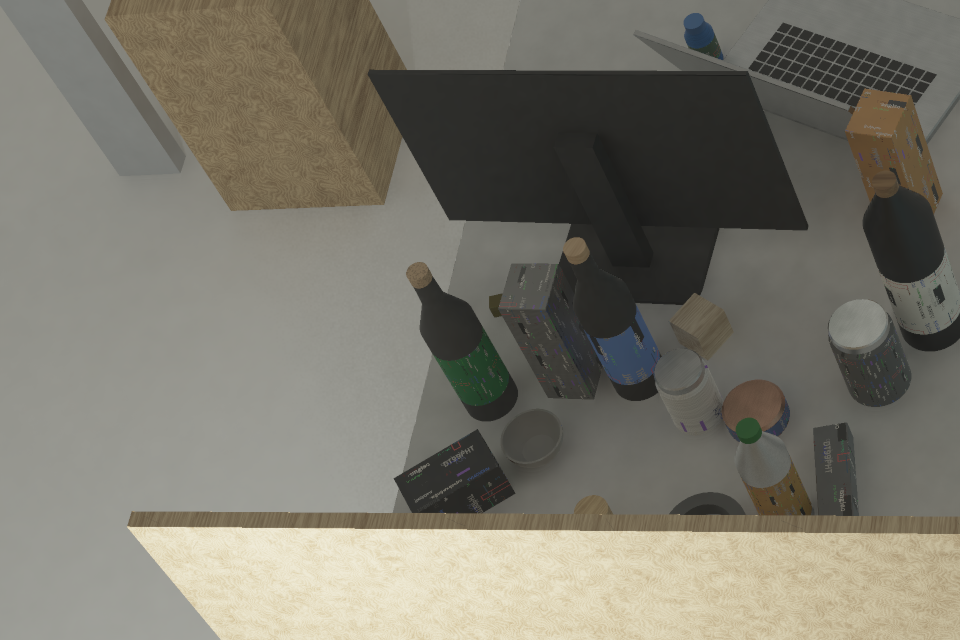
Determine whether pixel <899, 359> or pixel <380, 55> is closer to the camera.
pixel <899, 359>
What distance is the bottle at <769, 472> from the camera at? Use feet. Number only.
10.9
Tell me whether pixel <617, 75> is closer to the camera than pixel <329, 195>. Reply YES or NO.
YES.
